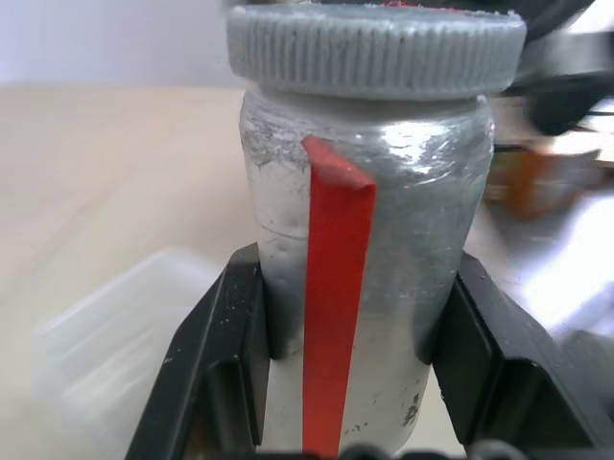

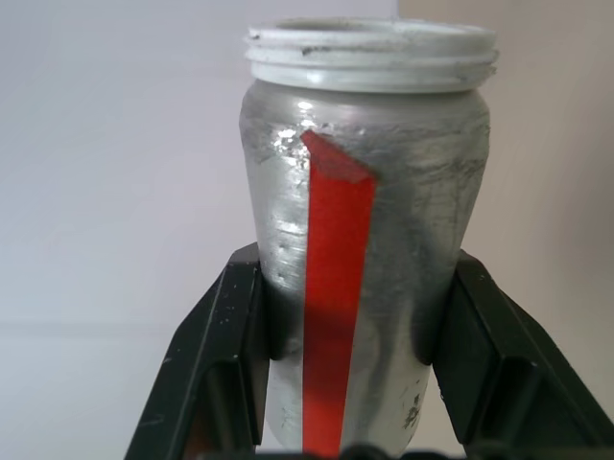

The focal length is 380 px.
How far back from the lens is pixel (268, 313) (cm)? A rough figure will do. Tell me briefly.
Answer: About 8 cm from the camera.
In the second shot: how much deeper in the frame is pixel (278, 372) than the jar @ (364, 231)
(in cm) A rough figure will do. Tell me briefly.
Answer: 3 cm, approximately.
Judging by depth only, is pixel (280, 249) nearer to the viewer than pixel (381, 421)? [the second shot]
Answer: Yep.
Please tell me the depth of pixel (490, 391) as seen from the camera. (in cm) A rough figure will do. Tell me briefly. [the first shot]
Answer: Somewhere near 6 cm.
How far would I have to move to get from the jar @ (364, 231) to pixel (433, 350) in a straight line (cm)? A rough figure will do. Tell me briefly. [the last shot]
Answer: My estimate is 4 cm.
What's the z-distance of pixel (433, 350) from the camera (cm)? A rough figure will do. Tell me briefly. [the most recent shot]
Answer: Approximately 8 cm.
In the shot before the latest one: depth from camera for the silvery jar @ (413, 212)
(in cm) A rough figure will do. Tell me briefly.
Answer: About 6 cm.
